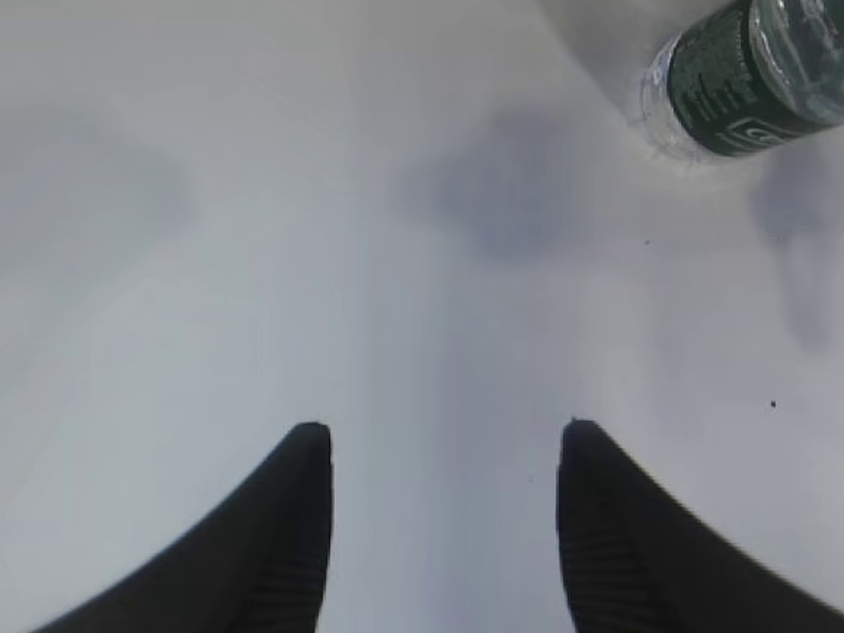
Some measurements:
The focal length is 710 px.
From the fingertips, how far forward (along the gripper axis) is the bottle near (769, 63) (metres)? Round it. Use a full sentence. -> Looking down the gripper's axis, the fingertips are behind the bottle near (769, 63) by 0.15 metres.
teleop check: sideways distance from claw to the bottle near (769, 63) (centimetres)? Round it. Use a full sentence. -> The side offset from the fingertips to the bottle near (769, 63) works out to 11 centimetres right.
